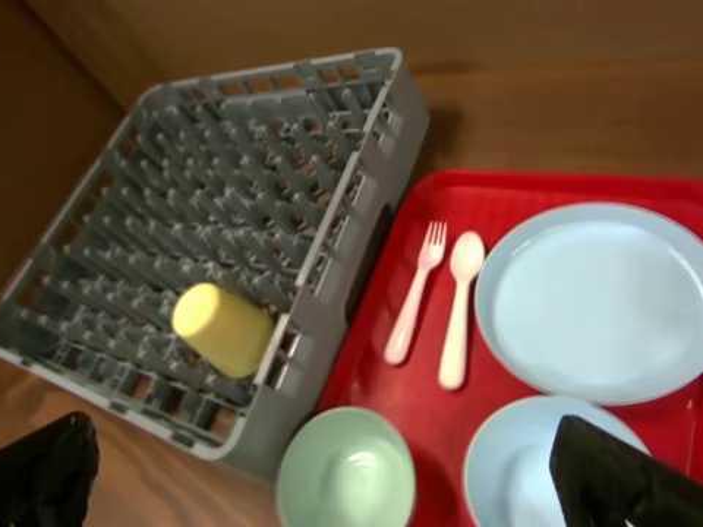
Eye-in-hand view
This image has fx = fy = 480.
Must the end effector translate rightward to align with the plate at (602,292)? Answer: Yes
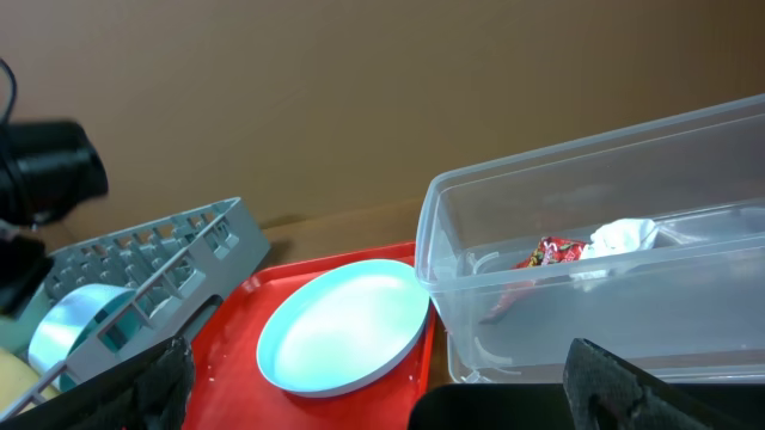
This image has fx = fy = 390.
Must the end effector translate rightward to align with the plate at (341,332)? Answer: No
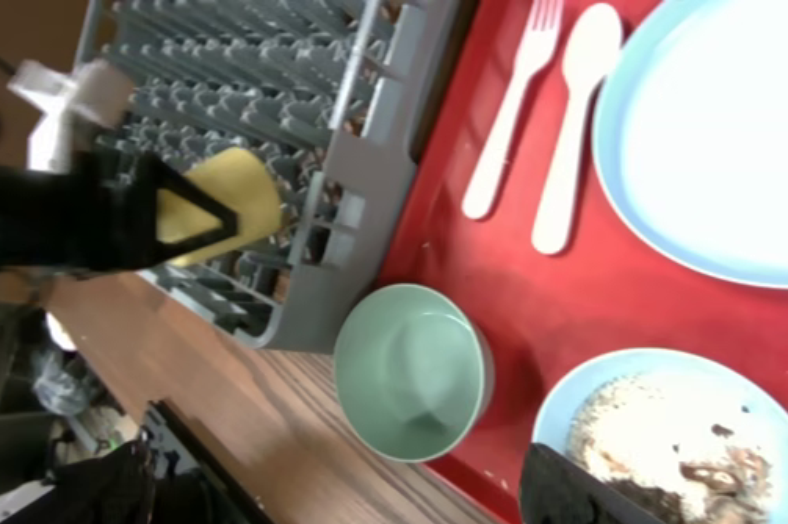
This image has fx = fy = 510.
Must the end effector translate rightward to align with the plate at (718,116)? Answer: Yes
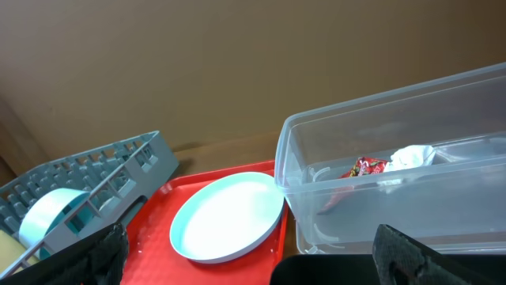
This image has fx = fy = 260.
Must the end effector translate rightward to align with the plate at (225,220)? Answer: No
